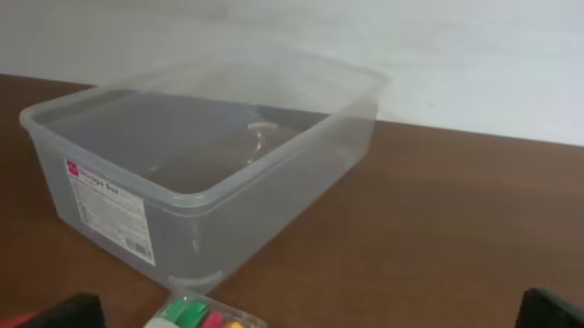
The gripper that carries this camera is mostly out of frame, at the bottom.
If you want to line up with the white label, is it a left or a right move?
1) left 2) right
1

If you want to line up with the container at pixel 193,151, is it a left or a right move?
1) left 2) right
1

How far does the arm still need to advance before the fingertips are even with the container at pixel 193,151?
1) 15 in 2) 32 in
1

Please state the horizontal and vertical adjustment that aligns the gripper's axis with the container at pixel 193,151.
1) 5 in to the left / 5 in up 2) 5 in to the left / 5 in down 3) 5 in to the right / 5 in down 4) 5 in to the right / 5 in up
2

